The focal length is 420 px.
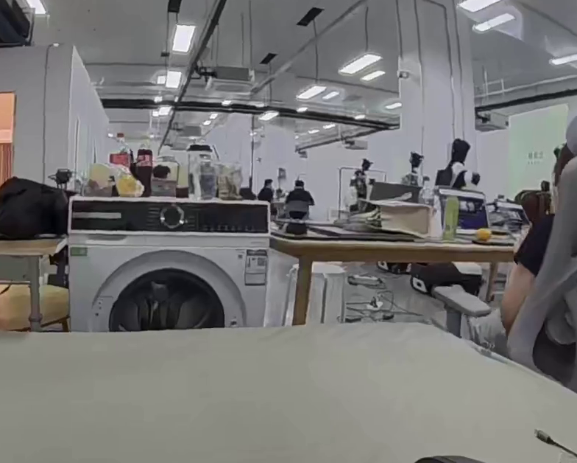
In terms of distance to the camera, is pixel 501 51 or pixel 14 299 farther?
pixel 501 51

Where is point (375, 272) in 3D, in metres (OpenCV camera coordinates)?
(1.034, 0.460, 4.897)

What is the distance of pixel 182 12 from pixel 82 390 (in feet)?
27.148

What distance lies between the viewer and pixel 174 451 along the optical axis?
41.1 centimetres

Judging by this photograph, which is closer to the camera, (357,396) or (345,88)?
(357,396)

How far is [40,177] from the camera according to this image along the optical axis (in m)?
5.114

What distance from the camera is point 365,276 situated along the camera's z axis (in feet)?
15.142

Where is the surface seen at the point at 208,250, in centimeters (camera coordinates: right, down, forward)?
(-22.4, 5.3, 116.5)

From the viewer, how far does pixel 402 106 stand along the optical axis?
658.5 centimetres

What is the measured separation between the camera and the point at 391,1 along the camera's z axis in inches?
255.26

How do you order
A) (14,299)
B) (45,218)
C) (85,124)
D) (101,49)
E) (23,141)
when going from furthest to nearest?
1. (101,49)
2. (85,124)
3. (23,141)
4. (14,299)
5. (45,218)

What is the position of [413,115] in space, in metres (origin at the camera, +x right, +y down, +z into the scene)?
(2.025, -1.781, 6.364)

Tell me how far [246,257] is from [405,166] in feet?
18.775

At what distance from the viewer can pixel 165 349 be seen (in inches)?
29.05

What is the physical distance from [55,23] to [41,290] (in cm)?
770.2

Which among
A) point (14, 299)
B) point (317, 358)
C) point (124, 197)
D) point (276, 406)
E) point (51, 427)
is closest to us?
point (51, 427)

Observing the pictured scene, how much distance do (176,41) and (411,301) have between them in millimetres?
5494

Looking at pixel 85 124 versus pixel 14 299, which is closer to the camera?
pixel 14 299

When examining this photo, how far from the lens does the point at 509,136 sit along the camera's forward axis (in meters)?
4.862

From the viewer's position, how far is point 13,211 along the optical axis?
0.917 meters

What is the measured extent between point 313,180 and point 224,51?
10.457 ft

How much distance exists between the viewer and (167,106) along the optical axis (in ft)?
24.362

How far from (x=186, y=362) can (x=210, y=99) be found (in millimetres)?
7833
